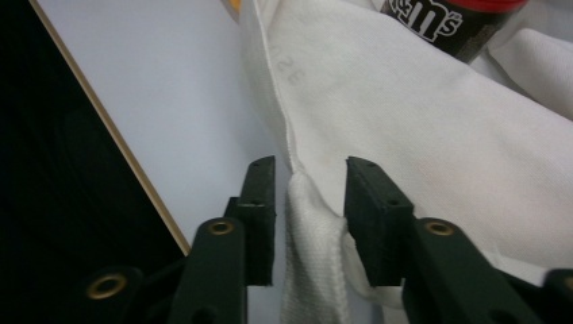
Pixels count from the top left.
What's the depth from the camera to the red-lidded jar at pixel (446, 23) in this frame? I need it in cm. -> I'd estimate 14 cm.
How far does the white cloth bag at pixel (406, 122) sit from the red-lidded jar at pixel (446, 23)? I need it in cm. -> They're about 5 cm apart.
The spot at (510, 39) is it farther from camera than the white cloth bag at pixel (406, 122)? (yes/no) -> Yes
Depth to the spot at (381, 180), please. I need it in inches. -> Maybe 3 in.
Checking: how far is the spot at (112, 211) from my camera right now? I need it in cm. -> It's roughly 15 cm from the lens.
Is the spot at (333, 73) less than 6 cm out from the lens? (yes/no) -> No
